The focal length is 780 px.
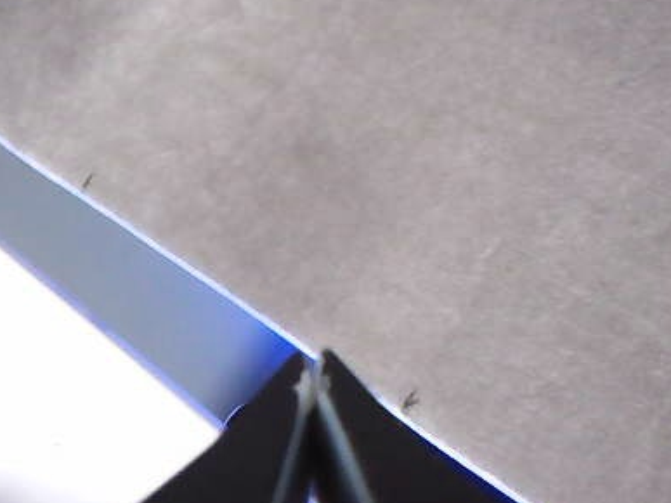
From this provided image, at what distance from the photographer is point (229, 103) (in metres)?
0.411

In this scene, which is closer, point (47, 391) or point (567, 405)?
point (567, 405)

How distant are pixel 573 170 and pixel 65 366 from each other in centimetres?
26.2

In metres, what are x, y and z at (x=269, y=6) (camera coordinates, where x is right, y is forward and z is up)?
(-0.036, 0.421, 0.134)

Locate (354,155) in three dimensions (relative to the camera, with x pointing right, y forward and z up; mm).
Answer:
(9, 376, 47)

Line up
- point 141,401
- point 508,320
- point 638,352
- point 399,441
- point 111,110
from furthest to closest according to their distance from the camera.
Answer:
point 111,110 → point 141,401 → point 508,320 → point 638,352 → point 399,441

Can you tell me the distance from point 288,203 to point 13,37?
0.772 ft

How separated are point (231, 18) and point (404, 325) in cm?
20.3

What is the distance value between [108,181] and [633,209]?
26.6 centimetres

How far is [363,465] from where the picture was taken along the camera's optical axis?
93 millimetres

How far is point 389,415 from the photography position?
10.7 cm

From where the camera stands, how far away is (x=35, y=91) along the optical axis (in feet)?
1.519

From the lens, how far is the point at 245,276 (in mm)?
377

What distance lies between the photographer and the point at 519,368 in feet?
1.056

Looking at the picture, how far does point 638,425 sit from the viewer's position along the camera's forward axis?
30.1cm

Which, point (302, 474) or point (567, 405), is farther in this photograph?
point (567, 405)

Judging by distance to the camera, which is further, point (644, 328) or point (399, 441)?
point (644, 328)

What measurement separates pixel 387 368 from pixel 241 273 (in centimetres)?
8.8

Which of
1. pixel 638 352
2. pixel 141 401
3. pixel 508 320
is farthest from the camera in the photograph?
pixel 141 401

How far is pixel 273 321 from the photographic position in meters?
0.366

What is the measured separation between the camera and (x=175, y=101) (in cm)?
42.4

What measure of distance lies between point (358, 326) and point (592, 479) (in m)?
0.112

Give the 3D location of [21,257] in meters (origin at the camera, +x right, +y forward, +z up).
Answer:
(-0.174, 0.431, -0.003)
